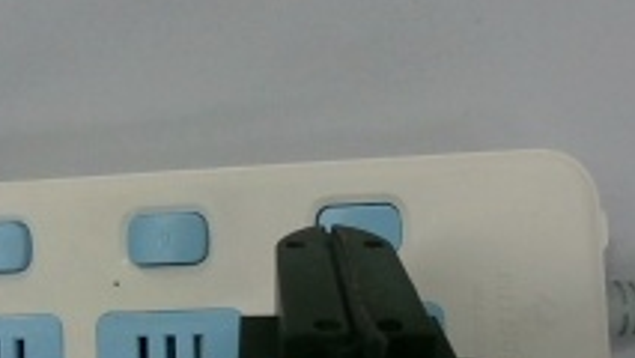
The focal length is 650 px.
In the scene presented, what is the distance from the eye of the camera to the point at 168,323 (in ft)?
0.457

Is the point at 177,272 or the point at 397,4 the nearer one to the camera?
the point at 177,272

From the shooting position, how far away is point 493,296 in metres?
0.136

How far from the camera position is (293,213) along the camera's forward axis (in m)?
0.141

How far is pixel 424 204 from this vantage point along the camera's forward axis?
14.0 centimetres

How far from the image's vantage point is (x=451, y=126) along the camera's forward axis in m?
0.171

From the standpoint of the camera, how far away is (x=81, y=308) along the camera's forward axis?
0.141 metres

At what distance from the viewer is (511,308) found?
0.135 meters

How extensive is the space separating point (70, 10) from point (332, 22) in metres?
0.074

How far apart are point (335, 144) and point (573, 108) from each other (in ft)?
0.199

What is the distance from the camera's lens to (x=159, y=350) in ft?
0.455

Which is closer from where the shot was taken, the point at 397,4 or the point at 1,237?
the point at 1,237

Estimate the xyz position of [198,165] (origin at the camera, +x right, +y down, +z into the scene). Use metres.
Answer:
(-0.032, -0.003, 0.175)

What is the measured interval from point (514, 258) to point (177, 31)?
0.353ft

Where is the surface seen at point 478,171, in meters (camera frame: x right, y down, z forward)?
(0.034, -0.001, 0.140)

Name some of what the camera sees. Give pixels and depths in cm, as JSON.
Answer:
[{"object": "power strip", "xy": [96, 219], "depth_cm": 14.4}]
